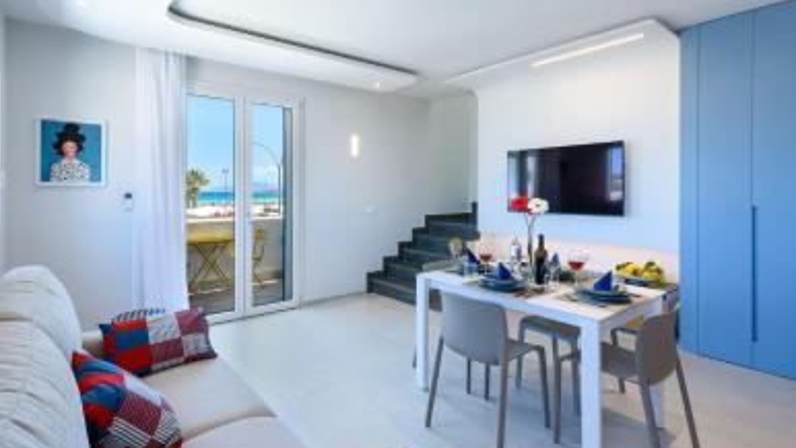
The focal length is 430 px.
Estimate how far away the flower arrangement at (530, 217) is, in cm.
267.2
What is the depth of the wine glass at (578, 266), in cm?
262.5
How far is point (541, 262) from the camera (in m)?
2.521
